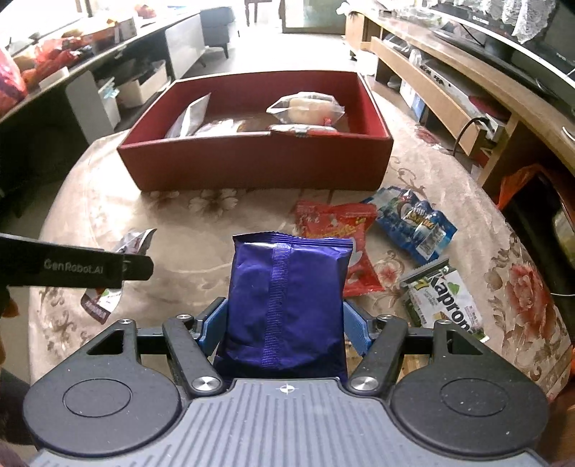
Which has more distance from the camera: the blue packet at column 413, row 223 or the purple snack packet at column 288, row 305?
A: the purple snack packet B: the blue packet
B

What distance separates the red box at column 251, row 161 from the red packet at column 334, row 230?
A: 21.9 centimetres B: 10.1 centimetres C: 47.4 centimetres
B

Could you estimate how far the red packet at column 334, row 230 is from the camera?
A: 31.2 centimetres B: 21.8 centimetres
B

